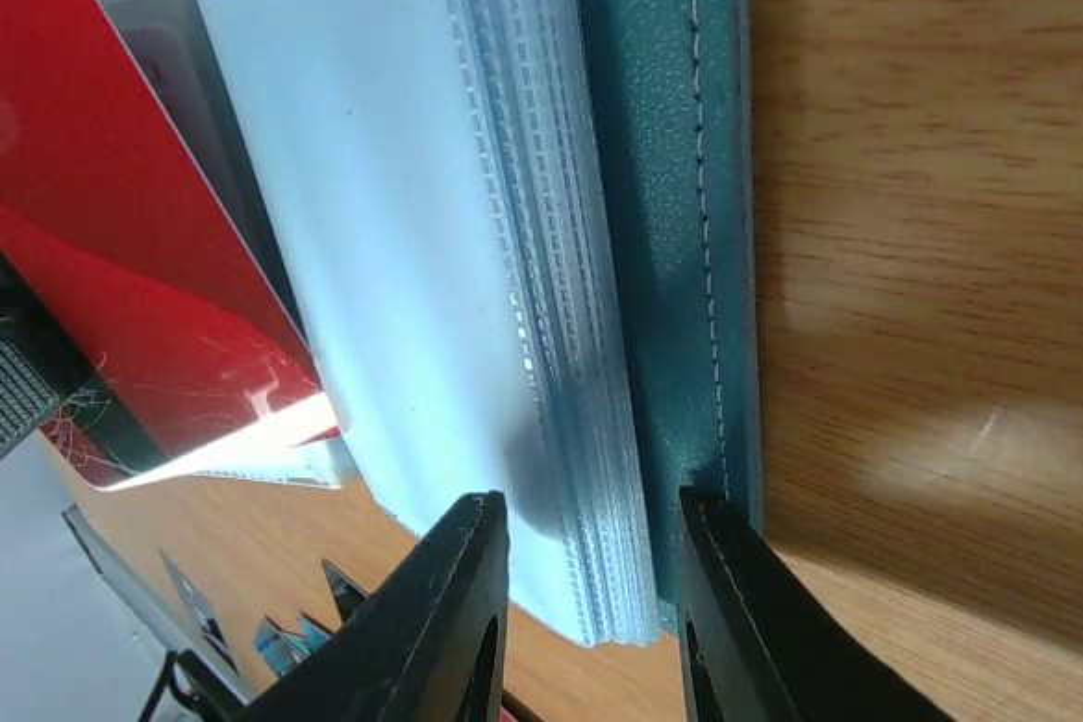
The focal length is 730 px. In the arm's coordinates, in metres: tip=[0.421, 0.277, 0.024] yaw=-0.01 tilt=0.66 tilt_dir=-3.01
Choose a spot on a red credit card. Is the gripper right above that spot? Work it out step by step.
Red credit card: pixel (117, 232)
Spot straight below the gripper: (591, 530)
Offset right in the image ≈ -0.075 m
Offset up in the image ≈ 0.027 m
Image right, in the arm's axes = (cos(yaw), sin(yaw)) = (cos(-0.01), sin(-0.01)) = (1.000, -0.010)
Image up, in the arm's axes = (-sin(yaw), cos(yaw)) = (0.010, 1.000)
Move = offset right × image right + offset up × image up = -0.075 × (1.000, -0.010) + 0.027 × (0.010, 1.000) = (-0.075, 0.028) m
New position = tip + move = (0.421, 0.277) + (-0.075, 0.028) = (0.346, 0.305) m
Distance to move = √((-0.075)² + 0.028²) = 0.080 m
Lined up (within 0.02 m)? 0.080 ≥ 0.02, so no
